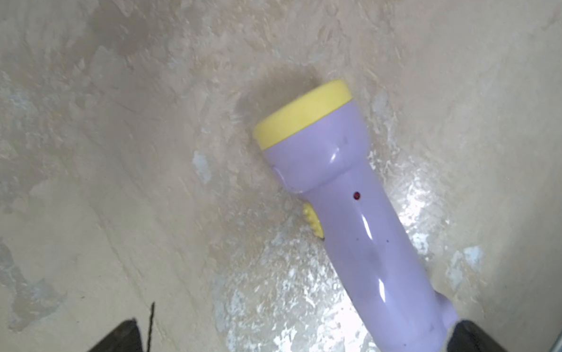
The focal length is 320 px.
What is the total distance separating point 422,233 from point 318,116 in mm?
92

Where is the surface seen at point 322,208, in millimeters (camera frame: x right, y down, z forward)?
(18, 12, 134)

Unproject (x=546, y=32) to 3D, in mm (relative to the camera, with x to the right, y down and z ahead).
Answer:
(139, -70, 157)

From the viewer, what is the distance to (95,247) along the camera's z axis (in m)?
0.17

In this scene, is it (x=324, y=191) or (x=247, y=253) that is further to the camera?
(x=247, y=253)

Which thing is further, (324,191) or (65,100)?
(65,100)

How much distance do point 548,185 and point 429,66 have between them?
87 millimetres

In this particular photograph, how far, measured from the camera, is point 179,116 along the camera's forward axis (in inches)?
6.58

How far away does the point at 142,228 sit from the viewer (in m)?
0.17

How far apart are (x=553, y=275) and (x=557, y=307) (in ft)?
0.05

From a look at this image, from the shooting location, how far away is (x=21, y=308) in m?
0.18

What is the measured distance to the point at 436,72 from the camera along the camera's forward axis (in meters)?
0.16

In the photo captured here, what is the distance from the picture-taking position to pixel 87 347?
0.587 ft

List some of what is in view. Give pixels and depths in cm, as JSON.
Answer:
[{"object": "lilac flashlight", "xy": [344, 226], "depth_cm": 13.3}]

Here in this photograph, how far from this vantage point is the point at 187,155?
0.17 metres

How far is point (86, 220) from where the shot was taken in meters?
0.17

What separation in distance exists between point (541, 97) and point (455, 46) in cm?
5.2

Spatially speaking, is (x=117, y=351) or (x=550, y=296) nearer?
(x=117, y=351)
